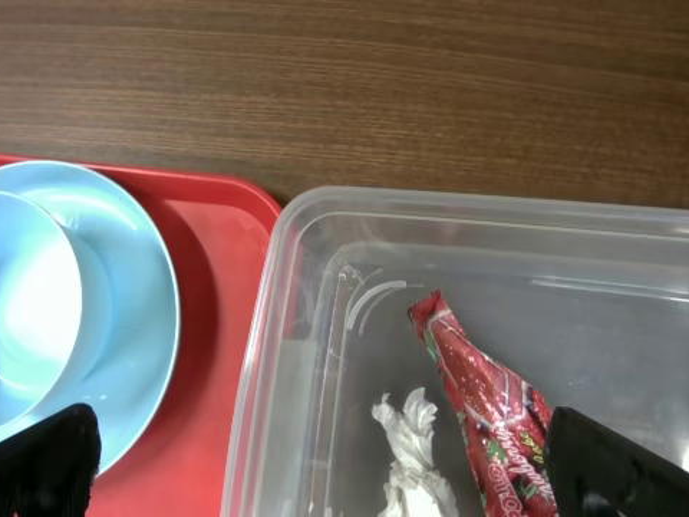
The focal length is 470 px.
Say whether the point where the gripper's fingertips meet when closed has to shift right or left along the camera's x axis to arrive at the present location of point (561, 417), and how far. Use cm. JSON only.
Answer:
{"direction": "right", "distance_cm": 4.7}

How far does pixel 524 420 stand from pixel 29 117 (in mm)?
337

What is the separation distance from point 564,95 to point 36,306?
32.2 centimetres

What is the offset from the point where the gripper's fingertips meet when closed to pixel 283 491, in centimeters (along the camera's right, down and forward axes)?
(-1.7, 5.0, 7.2)

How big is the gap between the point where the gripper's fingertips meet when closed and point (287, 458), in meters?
0.079

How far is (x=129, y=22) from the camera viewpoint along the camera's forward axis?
0.292 metres

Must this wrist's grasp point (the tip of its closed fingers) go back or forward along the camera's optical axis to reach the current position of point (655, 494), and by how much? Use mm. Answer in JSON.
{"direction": "back", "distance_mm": 27}

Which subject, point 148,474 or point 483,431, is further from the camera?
point 148,474

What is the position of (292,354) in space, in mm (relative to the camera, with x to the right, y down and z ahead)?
(-19, 34, 167)

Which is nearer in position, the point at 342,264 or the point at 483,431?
the point at 483,431

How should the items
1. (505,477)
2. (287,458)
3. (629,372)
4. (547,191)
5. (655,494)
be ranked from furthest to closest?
(547,191)
(629,372)
(505,477)
(287,458)
(655,494)

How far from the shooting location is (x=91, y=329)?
216 millimetres

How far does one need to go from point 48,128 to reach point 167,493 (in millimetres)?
232

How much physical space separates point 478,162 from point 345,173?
0.073 meters

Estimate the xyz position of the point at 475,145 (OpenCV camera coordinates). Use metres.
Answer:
(0.072, -0.062, 0.260)

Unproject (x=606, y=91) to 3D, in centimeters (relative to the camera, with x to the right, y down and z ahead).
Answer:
(14.2, -9.1, 25.8)

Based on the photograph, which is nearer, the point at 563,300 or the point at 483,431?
the point at 483,431

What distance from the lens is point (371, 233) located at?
0.590 ft

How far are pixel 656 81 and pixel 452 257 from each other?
14.8 cm

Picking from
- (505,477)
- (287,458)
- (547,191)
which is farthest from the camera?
(547,191)

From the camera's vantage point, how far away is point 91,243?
0.850ft

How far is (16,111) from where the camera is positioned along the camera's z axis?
289mm

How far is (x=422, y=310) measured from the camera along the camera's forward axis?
0.767 feet

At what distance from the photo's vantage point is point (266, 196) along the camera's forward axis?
24.5 cm

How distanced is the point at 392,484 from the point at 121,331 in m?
0.162

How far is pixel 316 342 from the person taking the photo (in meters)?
0.236

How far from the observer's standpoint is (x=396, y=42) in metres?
0.273
